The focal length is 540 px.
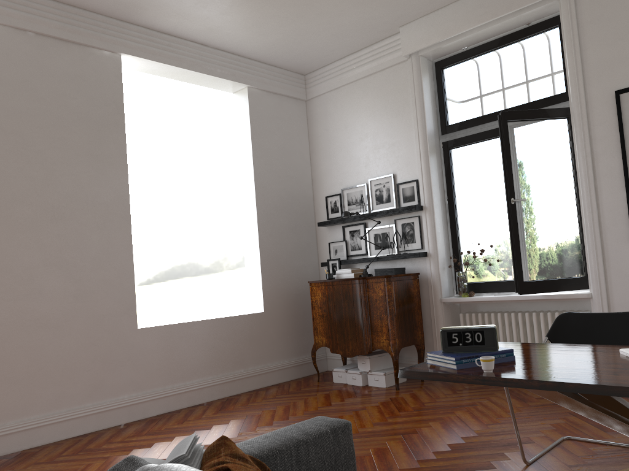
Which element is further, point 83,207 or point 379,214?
point 379,214

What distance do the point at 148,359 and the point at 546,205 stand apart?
164 inches

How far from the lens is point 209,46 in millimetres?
6274

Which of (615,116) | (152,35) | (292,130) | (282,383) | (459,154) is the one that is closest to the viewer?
(615,116)

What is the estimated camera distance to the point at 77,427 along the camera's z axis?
4859mm

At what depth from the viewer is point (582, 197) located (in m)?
4.96

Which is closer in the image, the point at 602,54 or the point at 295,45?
the point at 602,54

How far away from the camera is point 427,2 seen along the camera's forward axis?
5.66m

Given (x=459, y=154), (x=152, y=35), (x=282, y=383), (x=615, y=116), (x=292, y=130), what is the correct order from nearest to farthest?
(x=615, y=116)
(x=152, y=35)
(x=459, y=154)
(x=282, y=383)
(x=292, y=130)

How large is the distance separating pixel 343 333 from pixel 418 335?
82 cm

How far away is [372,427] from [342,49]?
14.7 ft

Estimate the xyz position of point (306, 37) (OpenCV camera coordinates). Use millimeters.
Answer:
(-95, -2410, 6250)

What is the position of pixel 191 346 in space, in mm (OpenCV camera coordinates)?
(-1309, 1052, 5788)

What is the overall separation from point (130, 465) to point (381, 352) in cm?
493

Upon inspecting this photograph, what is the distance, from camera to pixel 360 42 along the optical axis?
6.48 meters

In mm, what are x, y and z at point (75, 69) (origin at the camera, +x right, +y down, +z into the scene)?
(-2274, -1692, 5177)

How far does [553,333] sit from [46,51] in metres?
4.91

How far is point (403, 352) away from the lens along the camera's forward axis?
6.36 meters

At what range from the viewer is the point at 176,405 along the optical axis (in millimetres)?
5583

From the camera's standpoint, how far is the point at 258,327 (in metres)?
6.47

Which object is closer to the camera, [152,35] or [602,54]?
[602,54]

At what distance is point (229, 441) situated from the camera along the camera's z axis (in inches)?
70.9

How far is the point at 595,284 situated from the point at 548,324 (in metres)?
0.65
